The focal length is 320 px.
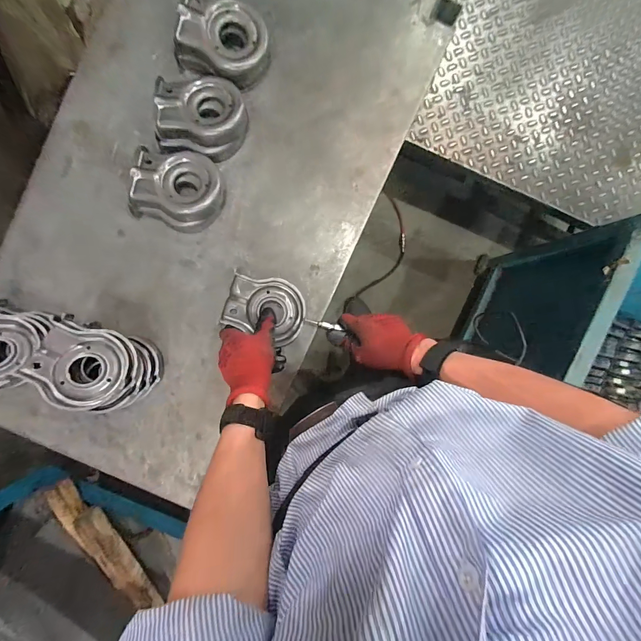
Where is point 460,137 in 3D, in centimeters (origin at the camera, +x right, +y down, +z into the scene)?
(40.5, -52.7, 93.1)

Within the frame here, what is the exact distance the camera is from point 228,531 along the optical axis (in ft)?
0.930

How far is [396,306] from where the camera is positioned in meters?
1.239

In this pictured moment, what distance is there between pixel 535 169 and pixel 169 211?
1.005m

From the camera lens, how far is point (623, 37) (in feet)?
2.992

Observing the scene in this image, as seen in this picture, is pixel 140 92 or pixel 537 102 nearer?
pixel 140 92

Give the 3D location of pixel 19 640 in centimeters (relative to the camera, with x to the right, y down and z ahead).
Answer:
(-106.6, 113.6, 116.6)

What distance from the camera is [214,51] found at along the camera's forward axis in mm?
465

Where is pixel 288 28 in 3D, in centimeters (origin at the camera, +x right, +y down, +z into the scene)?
(-5.1, -45.8, 51.3)

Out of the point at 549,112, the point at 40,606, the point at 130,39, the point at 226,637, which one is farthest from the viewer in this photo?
the point at 40,606

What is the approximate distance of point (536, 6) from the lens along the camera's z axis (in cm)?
92.6

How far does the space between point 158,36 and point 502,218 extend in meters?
1.181

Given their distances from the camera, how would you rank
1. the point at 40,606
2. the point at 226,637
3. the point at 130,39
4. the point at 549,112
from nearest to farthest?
the point at 226,637
the point at 130,39
the point at 549,112
the point at 40,606

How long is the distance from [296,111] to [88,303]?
453mm

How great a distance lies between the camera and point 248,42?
0.475 metres

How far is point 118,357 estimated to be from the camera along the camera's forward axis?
0.456 metres

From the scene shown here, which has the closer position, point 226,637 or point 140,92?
point 226,637

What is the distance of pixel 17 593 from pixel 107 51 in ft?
5.671

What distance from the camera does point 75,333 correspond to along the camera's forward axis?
44.6cm

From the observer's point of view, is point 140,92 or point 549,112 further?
point 549,112

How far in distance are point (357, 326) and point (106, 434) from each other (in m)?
0.437

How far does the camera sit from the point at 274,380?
1.701 ft

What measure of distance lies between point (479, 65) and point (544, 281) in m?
0.645
